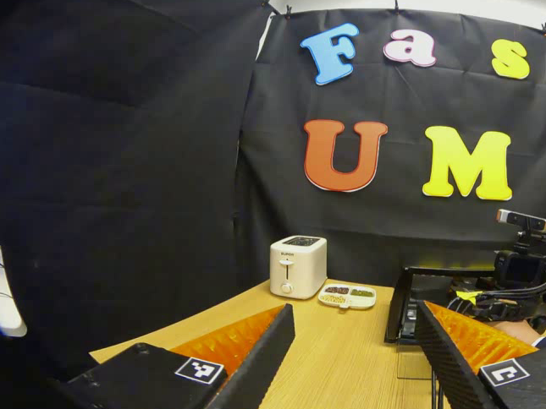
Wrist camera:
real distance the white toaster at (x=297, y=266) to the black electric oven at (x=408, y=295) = 0.292 m.
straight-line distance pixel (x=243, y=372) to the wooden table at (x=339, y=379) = 0.334 m.
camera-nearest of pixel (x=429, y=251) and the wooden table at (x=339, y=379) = The wooden table at (x=339, y=379).
